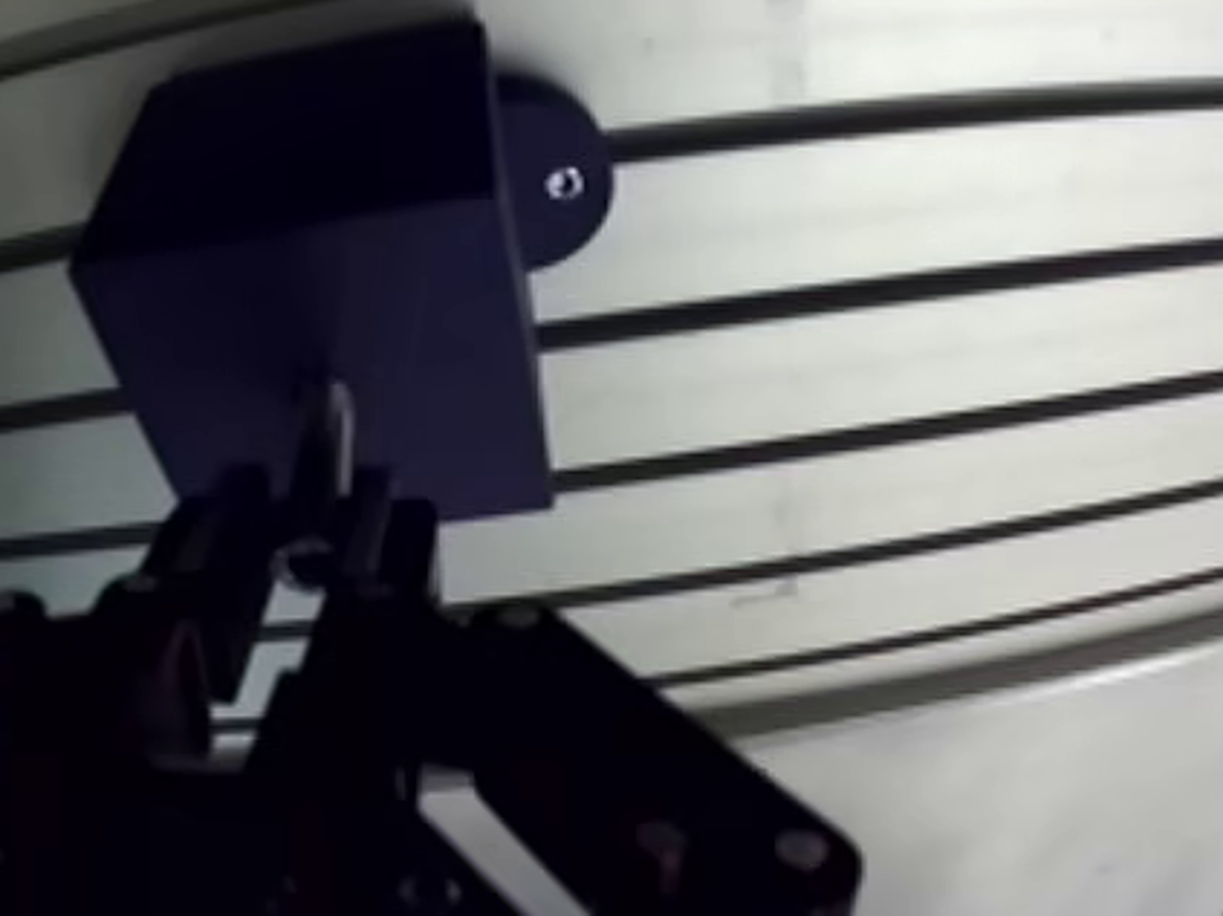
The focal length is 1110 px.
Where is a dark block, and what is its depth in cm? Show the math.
Location: (293, 264)
Edges: (100, 332), (516, 262)
Apparent size = √((516 − 100)² + (332 − 262)²) = 422 px
True size ≈ 7.4 cm
Distance = focal length × true size ÷ apparent size = 1110 × 7.4 ÷ 422 = 19.5 cm
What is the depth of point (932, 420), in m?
0.309
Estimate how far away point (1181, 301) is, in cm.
27.9
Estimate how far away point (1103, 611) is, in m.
0.366
